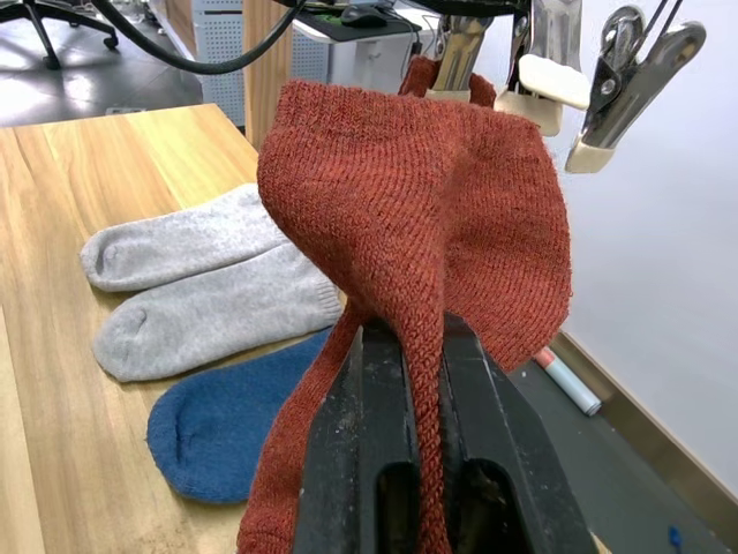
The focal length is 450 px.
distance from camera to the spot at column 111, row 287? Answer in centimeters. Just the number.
32

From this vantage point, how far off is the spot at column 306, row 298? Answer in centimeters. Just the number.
34

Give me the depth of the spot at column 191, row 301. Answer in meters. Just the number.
0.32

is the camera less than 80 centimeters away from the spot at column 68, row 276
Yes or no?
yes

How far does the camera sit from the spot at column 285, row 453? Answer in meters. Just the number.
0.10

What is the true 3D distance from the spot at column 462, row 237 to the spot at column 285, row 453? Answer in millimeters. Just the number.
66

